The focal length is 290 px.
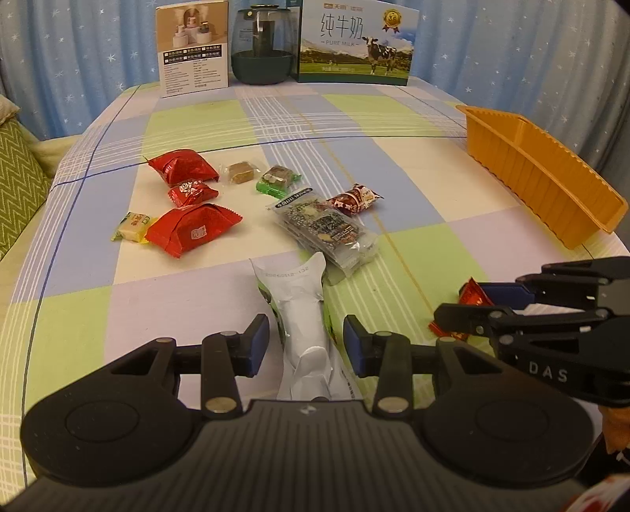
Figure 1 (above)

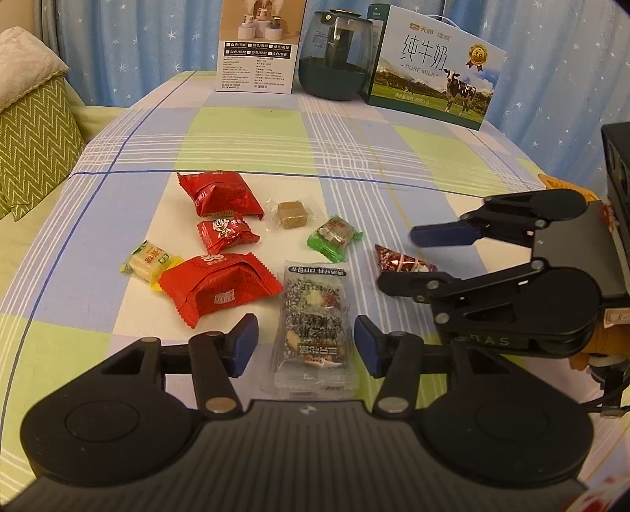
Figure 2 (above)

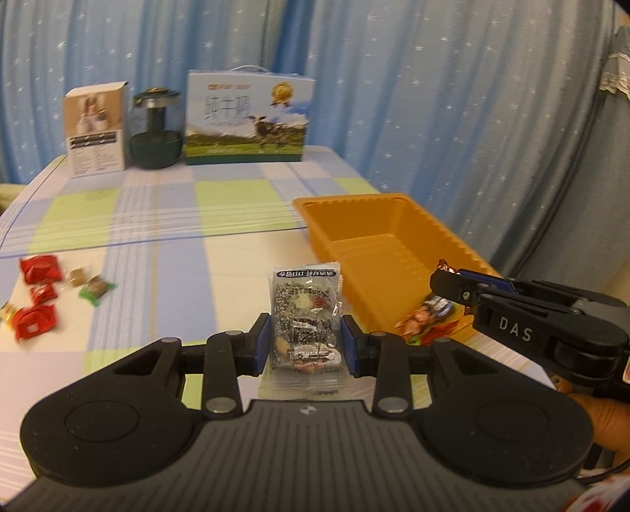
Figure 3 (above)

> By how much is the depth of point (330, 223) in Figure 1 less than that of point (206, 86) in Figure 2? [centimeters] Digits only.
23.8
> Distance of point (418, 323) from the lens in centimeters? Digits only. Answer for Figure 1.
18.5
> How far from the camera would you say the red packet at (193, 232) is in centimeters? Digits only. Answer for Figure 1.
20.7
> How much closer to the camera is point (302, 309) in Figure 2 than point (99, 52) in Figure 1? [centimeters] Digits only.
45.7
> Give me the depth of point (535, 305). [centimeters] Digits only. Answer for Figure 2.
10.8
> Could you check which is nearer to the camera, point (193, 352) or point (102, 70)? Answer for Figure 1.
point (193, 352)
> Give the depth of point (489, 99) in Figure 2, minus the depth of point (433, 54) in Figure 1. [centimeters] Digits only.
-21.5
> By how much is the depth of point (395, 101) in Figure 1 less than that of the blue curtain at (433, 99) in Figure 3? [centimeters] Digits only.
27.6
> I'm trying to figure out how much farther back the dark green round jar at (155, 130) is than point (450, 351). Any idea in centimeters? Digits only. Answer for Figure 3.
44.3
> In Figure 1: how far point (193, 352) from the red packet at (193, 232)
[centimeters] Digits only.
13.4
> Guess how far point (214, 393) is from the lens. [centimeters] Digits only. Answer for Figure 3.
6.4
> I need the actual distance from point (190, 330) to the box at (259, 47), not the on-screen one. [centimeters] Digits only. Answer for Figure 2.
44.4
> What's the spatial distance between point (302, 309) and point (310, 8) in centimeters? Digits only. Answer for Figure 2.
78.0
